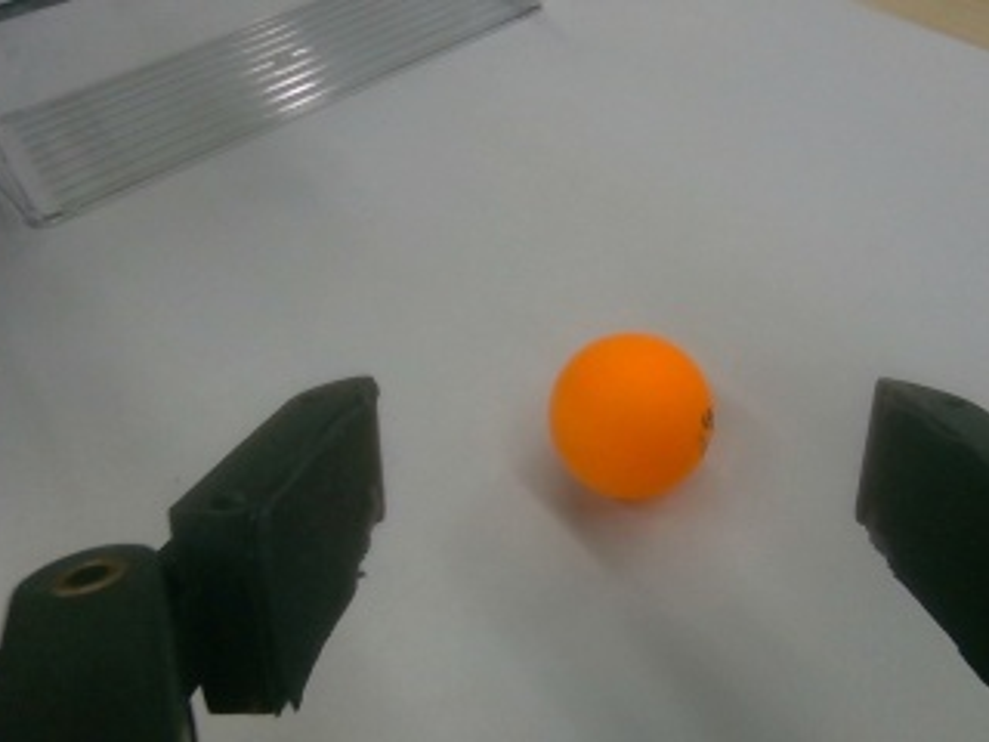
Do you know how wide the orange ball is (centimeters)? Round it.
4
